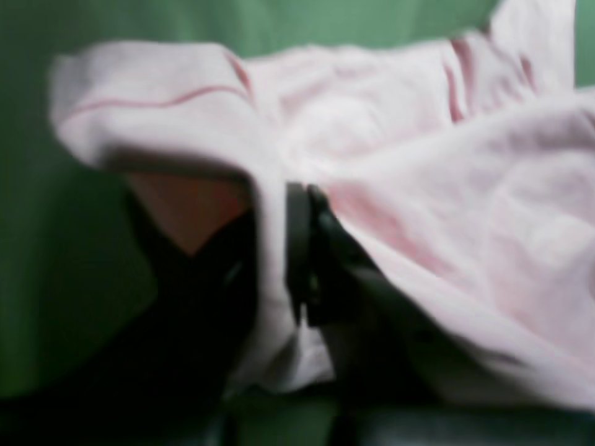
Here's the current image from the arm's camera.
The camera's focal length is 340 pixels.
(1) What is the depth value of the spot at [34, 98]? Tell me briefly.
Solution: The spot at [34, 98] is at a depth of 20.8 cm.
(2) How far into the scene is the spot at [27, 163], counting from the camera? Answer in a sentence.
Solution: Looking through the camera, the spot at [27, 163] is about 20.1 cm away.
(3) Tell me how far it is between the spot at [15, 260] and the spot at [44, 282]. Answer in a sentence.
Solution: The direct distance between the spot at [15, 260] and the spot at [44, 282] works out to 2.1 cm.
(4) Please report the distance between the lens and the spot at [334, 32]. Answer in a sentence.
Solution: The distance between the lens and the spot at [334, 32] is 27.5 cm.
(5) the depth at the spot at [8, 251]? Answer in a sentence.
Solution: The camera sees the spot at [8, 251] at a depth of 19.1 cm.
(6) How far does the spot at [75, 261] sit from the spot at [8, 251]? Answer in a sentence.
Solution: The real-world distance between the spot at [8, 251] and the spot at [75, 261] is approximately 3.7 cm.
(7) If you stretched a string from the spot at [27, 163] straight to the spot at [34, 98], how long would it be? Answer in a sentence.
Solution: Measured in 3D, the distance from the spot at [27, 163] to the spot at [34, 98] is 4.4 cm.
